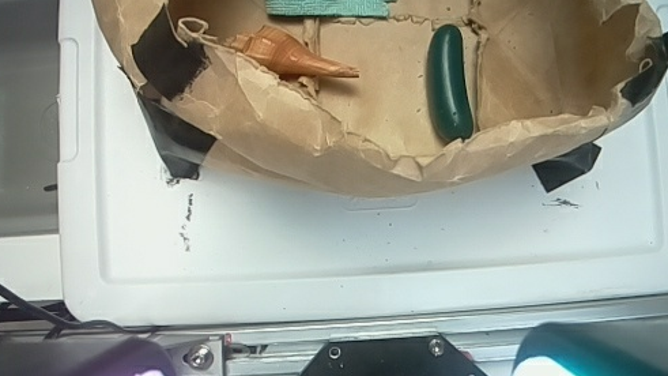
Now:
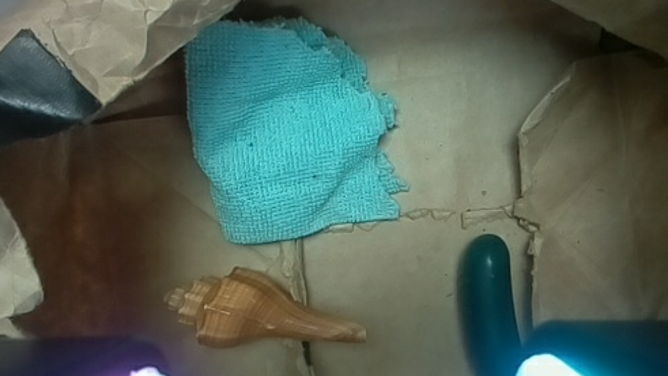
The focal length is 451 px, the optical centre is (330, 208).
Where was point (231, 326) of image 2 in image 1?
[267, 50]
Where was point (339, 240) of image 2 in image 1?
[345, 29]
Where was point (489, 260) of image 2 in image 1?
[448, 40]
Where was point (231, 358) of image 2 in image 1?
hidden
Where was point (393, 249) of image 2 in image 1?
[383, 39]
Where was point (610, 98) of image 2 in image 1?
out of view
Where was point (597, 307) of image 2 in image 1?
[526, 91]
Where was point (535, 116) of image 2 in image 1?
out of view
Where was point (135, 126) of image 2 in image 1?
out of view
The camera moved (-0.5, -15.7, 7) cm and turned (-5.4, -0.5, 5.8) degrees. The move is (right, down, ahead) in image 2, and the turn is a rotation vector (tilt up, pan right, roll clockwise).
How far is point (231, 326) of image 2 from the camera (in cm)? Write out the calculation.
Same point in image 1: (267, 50)
Lens distortion: small
With the camera's turn undone = (267, 50) rotated by (5.4, 0.5, -5.8) degrees = (250, 8)
Parallax in y = 8 - 326 = -318 px
Pixels from centre = 8 - 208 = -200 px
Depth = (focal length * move down - pixels from centre * move ahead) / parallax = (451 * (-15.7) - (-200) * 7) / (-318) = (-7080.7 - (-1400)) / (-318) = -5680.7 / (-318) = 17.9 cm
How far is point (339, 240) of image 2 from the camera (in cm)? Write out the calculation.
Same point in image 1: (345, 29)
Lens distortion: small
With the camera's turn undone = (345, 29) rotated by (5.4, 0.5, -5.8) degrees = (328, -23)
Parallax in y = -23 - 240 = -263 px
Pixels from centre = -23 - 208 = -231 px
Depth = (focal length * move down - pixels from centre * move ahead) / parallax = (451 * (-15.7) - (-231) * 7) / (-263) = (-7080.7 - (-1617)) / (-263) = -5463.7 / (-263) = 20.8 cm
